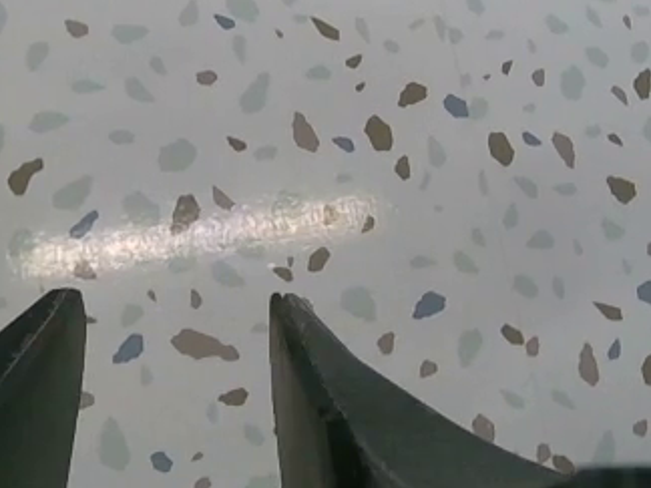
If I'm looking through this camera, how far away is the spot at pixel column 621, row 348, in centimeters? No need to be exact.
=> roughly 44 cm
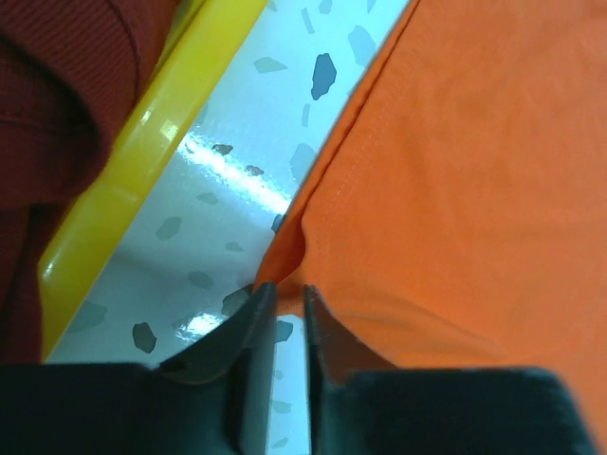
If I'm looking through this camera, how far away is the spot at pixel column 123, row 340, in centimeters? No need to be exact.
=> roughly 15 cm
